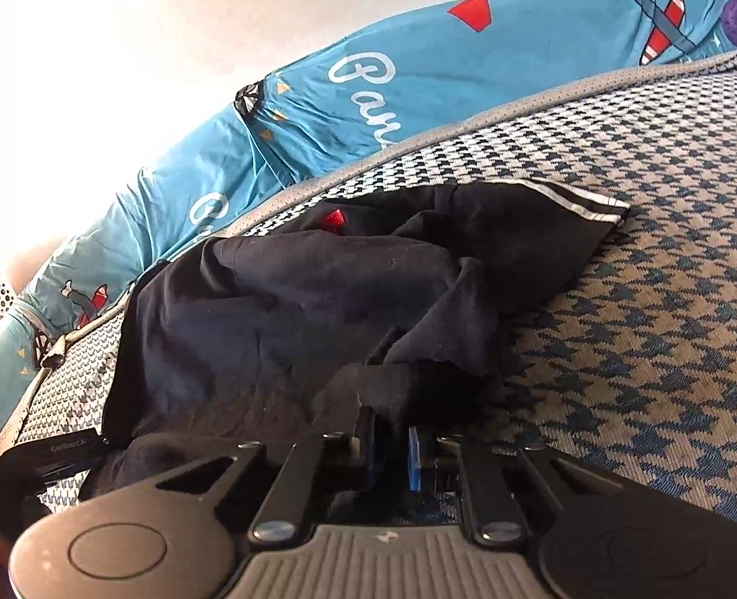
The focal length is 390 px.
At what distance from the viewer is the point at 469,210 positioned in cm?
26.1

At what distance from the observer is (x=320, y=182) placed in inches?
18.96

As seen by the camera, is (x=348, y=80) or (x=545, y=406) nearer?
(x=545, y=406)

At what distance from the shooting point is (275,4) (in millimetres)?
447

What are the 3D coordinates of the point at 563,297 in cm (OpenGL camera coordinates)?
(10.9, 0.2, -20.0)

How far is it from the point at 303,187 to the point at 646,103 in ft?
1.445

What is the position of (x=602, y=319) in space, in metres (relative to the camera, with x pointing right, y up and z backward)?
(0.121, -0.009, -0.176)

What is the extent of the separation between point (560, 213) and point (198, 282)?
27.2cm

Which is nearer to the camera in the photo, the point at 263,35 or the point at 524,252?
the point at 524,252

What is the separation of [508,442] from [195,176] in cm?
54.4

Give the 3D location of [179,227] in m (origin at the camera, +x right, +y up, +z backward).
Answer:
(-0.298, 0.117, -0.557)

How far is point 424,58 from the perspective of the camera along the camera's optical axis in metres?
0.427

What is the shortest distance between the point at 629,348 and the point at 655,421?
0.042 meters

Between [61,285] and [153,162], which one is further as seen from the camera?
[61,285]

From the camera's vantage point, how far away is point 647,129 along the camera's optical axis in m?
0.281

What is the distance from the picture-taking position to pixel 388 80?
0.443 meters

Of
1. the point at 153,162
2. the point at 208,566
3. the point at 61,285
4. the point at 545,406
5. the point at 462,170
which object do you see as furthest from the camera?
the point at 61,285

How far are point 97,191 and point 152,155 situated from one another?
0.520 feet

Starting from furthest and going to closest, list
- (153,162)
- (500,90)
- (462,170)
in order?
(153,162), (500,90), (462,170)

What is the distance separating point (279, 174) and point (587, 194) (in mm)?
389

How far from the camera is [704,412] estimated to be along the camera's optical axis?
0.367 ft

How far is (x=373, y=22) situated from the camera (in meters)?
0.469

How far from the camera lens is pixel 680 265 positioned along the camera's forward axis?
0.558 feet
